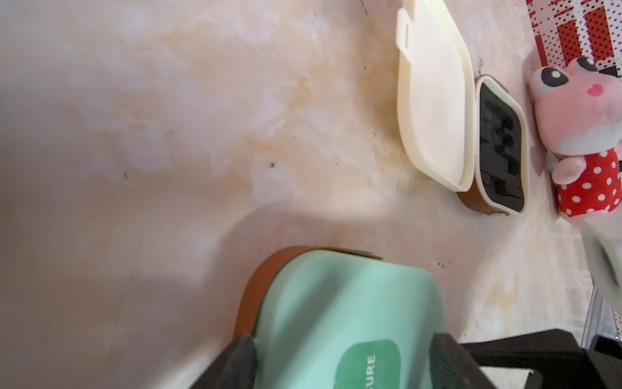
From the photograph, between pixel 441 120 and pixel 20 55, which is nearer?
pixel 20 55

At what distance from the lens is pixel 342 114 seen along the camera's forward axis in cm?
15.5

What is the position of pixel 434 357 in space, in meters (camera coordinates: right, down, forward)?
(0.041, 0.050, 0.091)

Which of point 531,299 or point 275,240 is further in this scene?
point 531,299

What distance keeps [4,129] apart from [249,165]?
0.07 metres

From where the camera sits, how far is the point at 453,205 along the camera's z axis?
0.21 m

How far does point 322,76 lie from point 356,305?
0.351ft

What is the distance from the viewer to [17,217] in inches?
3.43

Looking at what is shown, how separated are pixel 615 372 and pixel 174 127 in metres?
0.22

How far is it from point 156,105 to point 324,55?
0.09m

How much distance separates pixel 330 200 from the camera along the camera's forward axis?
147 mm

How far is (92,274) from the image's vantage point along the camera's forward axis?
0.10 meters

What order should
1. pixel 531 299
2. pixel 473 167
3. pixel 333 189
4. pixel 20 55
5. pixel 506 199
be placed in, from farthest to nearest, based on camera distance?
pixel 531 299 → pixel 506 199 → pixel 473 167 → pixel 333 189 → pixel 20 55

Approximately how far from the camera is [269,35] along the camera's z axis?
0.436 ft

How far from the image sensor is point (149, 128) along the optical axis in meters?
0.10

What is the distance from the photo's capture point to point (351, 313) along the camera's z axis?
0.12 m

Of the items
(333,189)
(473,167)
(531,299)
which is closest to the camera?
(333,189)

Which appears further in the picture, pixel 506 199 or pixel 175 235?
pixel 506 199

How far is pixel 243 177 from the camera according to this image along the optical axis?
0.12 m

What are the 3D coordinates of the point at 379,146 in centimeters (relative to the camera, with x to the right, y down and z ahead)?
(4.2, -2.8, 16.9)

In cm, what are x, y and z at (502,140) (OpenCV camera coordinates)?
(18.4, -4.8, 25.3)

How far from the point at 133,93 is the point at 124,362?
8.2cm

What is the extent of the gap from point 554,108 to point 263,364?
1.285ft
